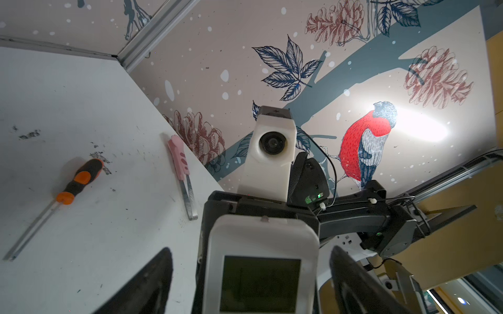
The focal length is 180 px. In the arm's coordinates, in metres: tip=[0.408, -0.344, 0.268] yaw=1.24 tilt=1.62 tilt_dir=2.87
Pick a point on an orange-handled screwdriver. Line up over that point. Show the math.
Orange-handled screwdriver: at (89, 170)
Going straight down, the gripper lands: below the picture
Gap right in the picture ≈ -0.117 m
Gap up in the picture ≈ 0.183 m
Picture right, in the arm's axes = (cos(yaw), sin(yaw)) = (cos(1.24), sin(1.24)) = (0.325, 0.946)
Picture up, in the arm's axes = (-sin(yaw), cos(yaw)) = (-0.946, 0.325)
Move = gap right × picture right + gap up × picture up = -0.117 × (0.325, 0.946) + 0.183 × (-0.946, 0.325) = (-0.211, -0.051) m
New position = tip + move = (0.408, -0.344) + (-0.211, -0.051) = (0.197, -0.395) m
Distance to move = √((-0.211)² + (-0.051)²) = 0.217 m
Lined up already (within 0.02 m)? 0.217 ≥ 0.02, so no
